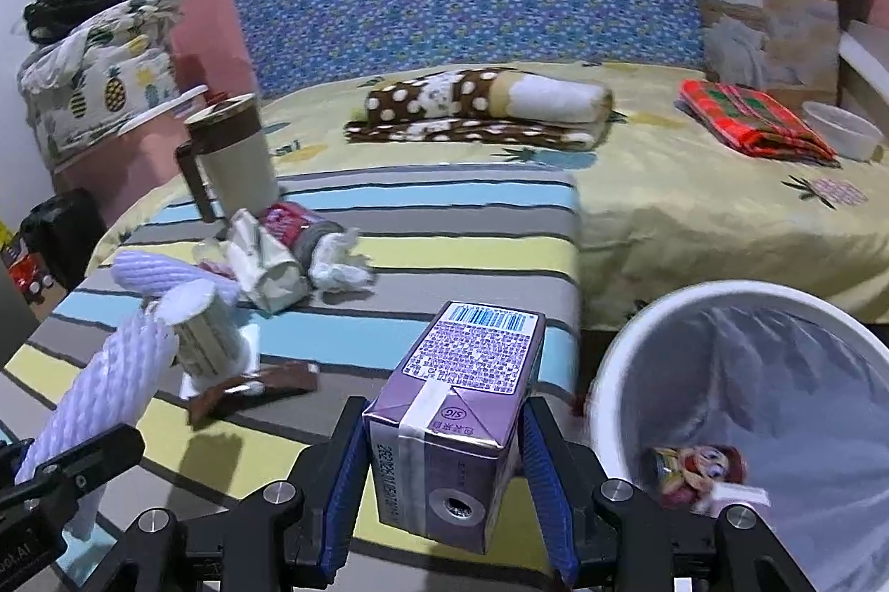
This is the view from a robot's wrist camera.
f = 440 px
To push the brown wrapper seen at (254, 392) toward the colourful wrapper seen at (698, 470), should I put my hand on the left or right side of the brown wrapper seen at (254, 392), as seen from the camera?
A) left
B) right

A)

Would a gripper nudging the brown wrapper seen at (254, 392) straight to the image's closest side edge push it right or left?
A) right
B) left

B)

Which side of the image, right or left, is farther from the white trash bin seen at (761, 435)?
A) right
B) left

B)

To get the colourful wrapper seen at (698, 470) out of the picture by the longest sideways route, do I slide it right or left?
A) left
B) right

A)

